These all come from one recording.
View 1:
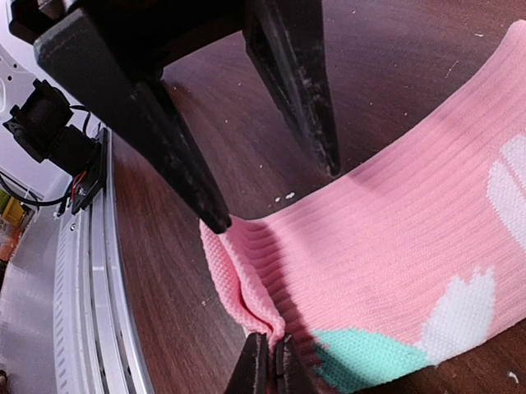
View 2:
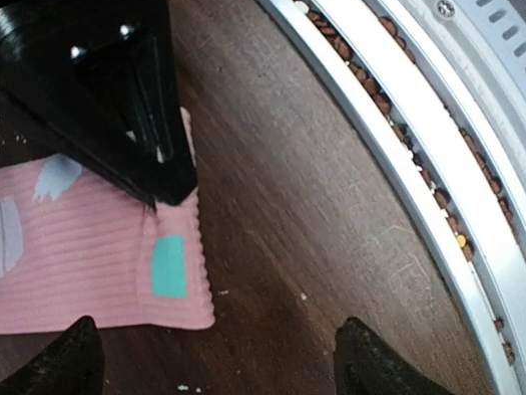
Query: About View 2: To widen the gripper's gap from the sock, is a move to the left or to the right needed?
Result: right
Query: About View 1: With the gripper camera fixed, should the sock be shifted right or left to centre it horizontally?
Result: left
